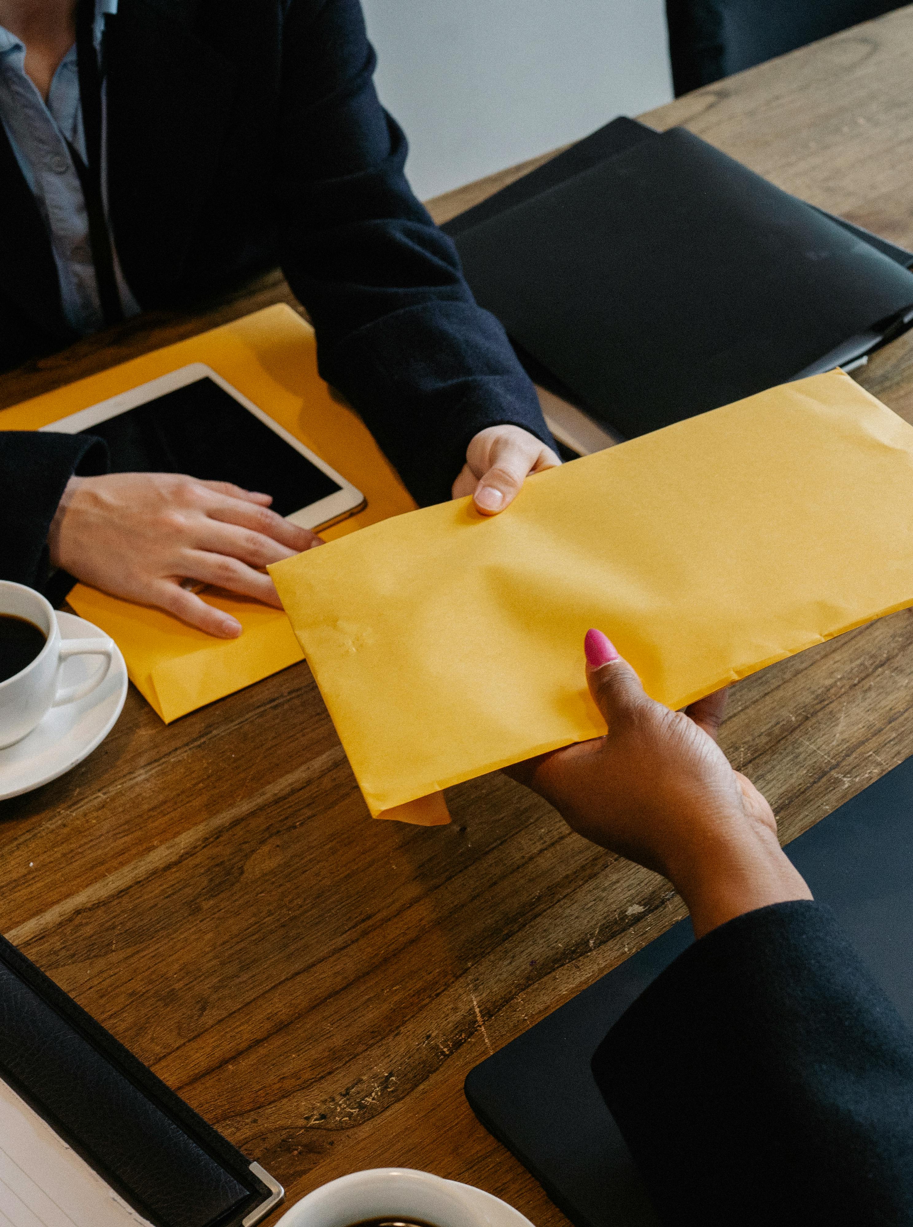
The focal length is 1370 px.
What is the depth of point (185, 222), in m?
0.89
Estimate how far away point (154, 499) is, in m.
0.73
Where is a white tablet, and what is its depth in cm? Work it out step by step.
Location: (216, 443)
Endpoints: (44, 426), (363, 500)
Span in the image = √((363 - 44)² + (500 - 426)²) = 327 px
True span ≈ 19.0 cm
Depth = focal length × true span / span in the image = 1370 × 19.0 / 327 = 79.6 cm
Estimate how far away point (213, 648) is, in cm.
67.7
